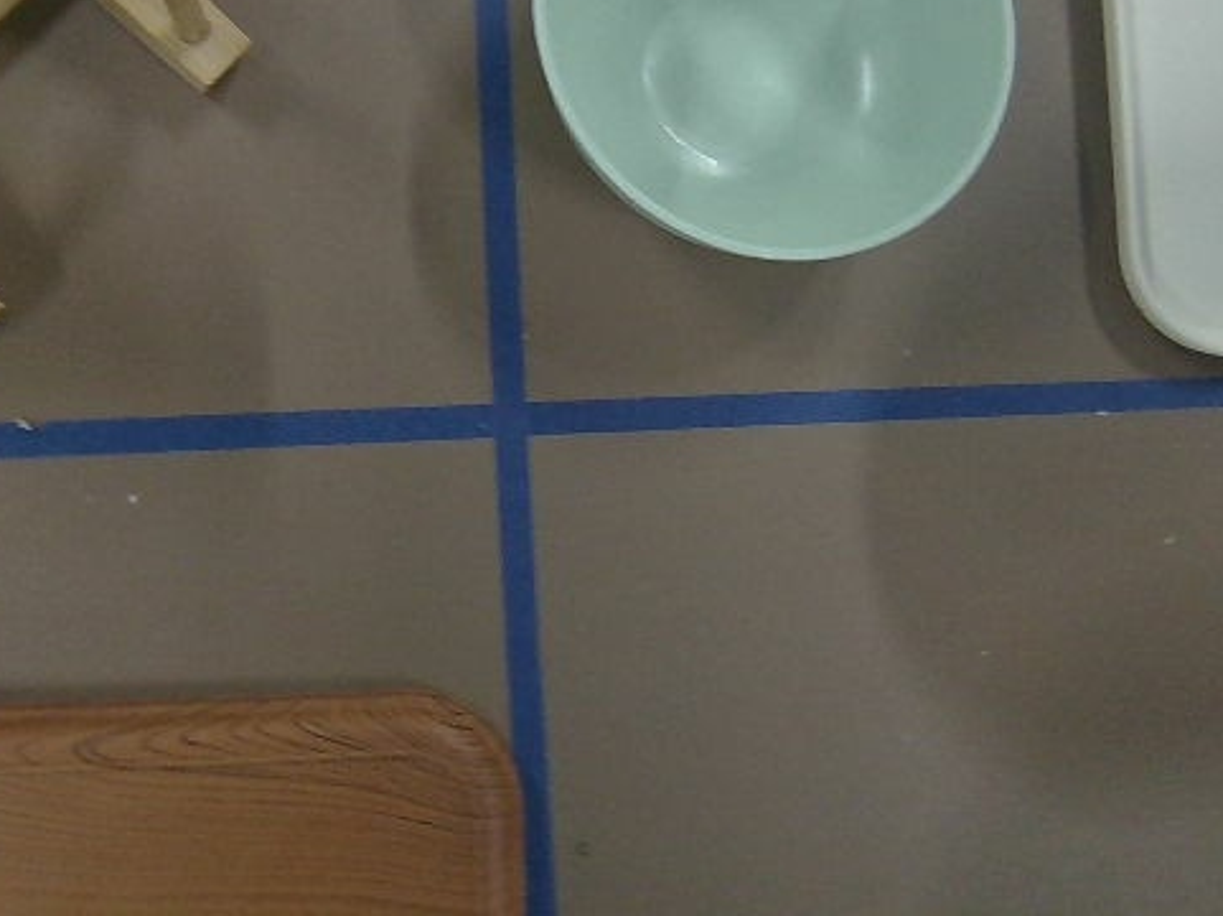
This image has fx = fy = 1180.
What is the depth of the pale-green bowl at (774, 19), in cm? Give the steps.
Physical size ~ 13.1 cm
Opposite edges: (535, 19), (1013, 19)
Size in pixels = 1013 - 535 = 478 px
Depth = focal length * physical size / size in pixels = 1180 * 13.1 / 478 = 32.3 cm
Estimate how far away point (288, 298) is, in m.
0.345
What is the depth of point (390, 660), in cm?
33.8
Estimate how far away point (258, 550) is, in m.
0.336
